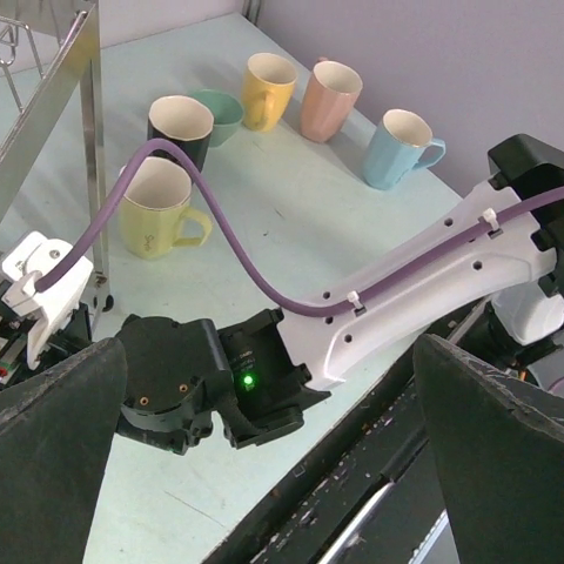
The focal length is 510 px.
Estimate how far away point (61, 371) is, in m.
0.111
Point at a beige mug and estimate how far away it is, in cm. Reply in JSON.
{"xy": [156, 210], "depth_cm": 55.6}
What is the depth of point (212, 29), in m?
0.973
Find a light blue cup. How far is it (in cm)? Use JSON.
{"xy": [402, 140], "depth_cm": 74.2}
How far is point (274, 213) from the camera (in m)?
0.752
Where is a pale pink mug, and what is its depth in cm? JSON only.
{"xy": [329, 96], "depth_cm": 77.5}
